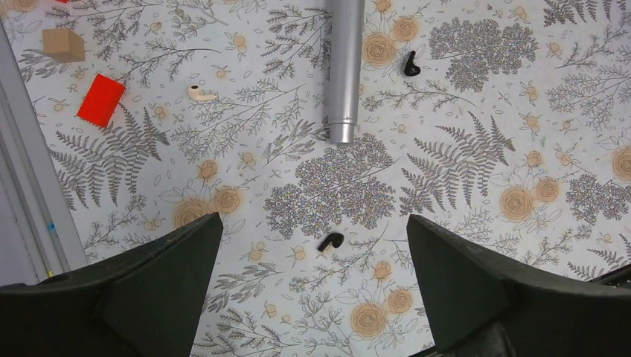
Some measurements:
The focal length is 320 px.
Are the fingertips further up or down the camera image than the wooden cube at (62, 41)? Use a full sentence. The fingertips are further down in the camera image.
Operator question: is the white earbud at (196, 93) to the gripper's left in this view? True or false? True
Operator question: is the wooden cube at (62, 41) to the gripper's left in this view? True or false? True
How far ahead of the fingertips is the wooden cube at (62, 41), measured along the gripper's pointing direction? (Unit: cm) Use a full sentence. Ignoring sideways offset, the wooden cube at (62, 41) is ahead of the fingertips along the gripper's pointing direction by 23.4 centimeters.
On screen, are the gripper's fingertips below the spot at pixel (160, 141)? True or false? True.
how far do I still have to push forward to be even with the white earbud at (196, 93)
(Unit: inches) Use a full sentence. Ignoring sideways offset, the white earbud at (196, 93) is ahead of the fingertips along the gripper's pointing direction by 8.3 inches.
